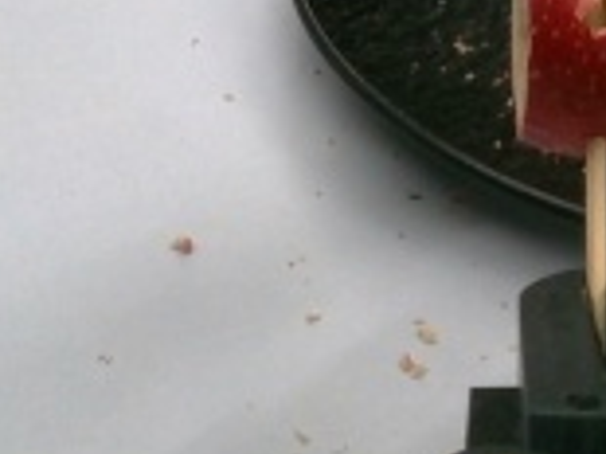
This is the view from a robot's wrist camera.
Query: how far is it the spot at pixel (x=25, y=279) to the spot at pixel (x=134, y=91)
Measure in centimetres.
Result: 5.9
Query: If I'm looking through this camera, how far away is the spot at pixel (x=134, y=91), in centimetres?
Result: 21.7
Query: Need depth of the spot at pixel (x=334, y=115) from the camera. Measure in centimetres.
Result: 21.0
Query: Range to the spot at pixel (x=25, y=279), in centimetres?
Result: 17.9
